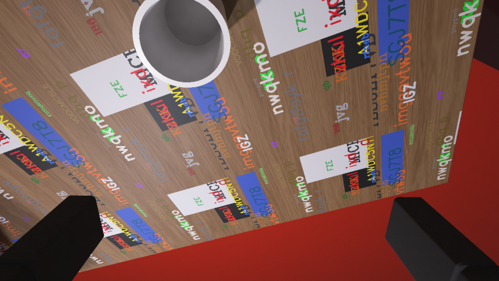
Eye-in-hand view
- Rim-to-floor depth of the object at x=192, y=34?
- 0.074 m
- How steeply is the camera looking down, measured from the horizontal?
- 52 deg
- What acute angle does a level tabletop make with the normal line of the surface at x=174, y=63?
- 3 deg
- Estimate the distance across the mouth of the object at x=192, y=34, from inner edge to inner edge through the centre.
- 0.058 m
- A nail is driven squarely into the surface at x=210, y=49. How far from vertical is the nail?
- 87 deg
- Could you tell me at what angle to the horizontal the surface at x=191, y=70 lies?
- 87 deg
